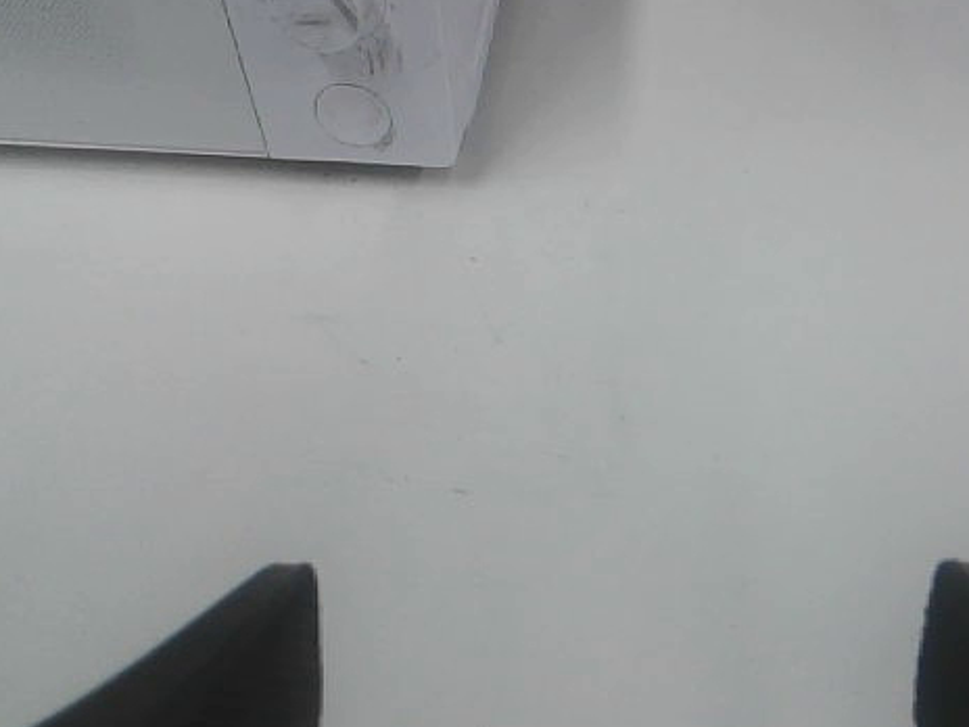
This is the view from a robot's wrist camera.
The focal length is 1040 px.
[request] Edge to edge, how wide is the round button @ column 353, row 113? (in cm) A rough figure will do. Reply in plain English.
[reply] Somewhere near 4 cm.
